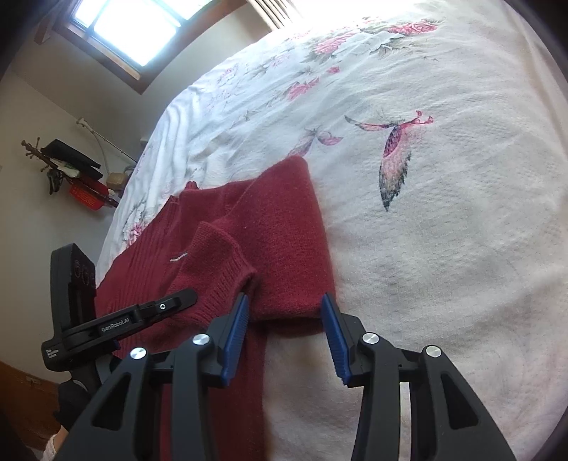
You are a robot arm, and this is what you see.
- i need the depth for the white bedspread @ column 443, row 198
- 126 millimetres.
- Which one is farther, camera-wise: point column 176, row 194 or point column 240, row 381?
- Point column 176, row 194.
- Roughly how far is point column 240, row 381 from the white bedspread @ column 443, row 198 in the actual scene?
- 213 millimetres.
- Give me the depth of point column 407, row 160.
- 155 millimetres.
